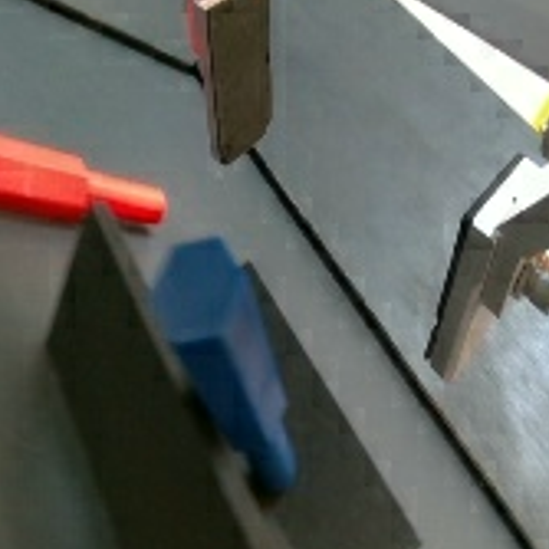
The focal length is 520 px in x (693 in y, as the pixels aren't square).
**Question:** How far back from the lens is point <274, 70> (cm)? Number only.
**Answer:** 49.8

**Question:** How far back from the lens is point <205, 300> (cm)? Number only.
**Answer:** 11.5

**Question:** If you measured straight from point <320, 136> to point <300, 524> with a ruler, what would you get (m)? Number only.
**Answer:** 0.311

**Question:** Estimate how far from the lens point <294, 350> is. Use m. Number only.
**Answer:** 0.217

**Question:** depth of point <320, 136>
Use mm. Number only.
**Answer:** 453

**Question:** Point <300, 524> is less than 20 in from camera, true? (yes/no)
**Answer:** yes

